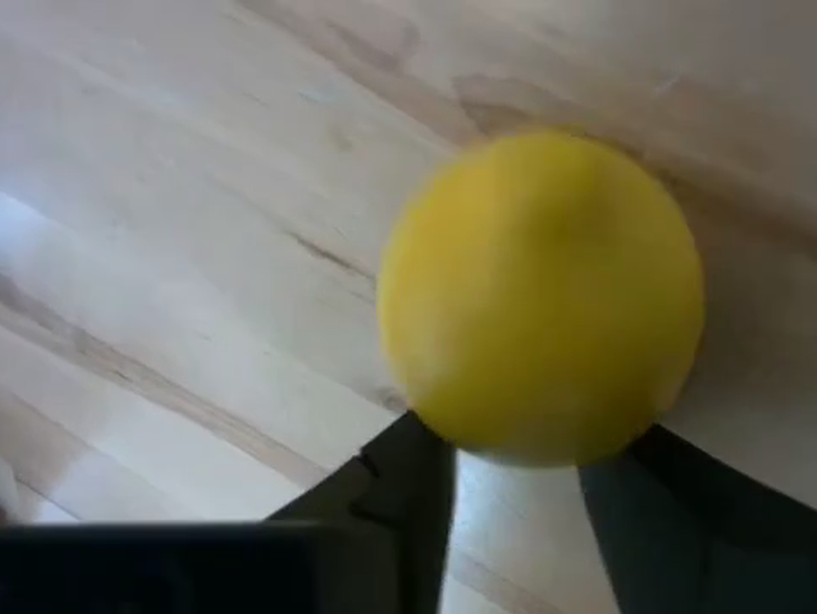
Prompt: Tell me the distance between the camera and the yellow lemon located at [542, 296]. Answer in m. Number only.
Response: 0.07

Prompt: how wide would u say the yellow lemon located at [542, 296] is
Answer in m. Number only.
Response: 0.05

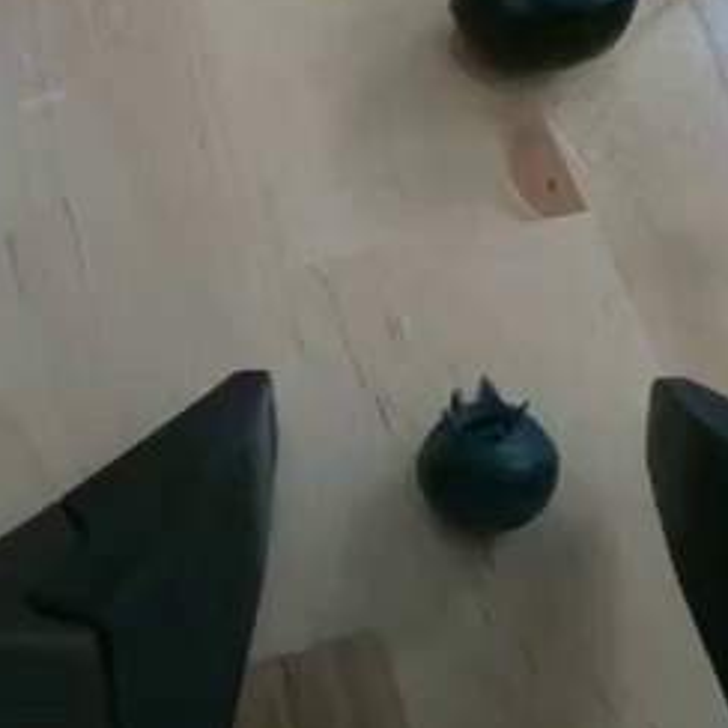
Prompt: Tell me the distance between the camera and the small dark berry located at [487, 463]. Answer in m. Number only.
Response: 0.11

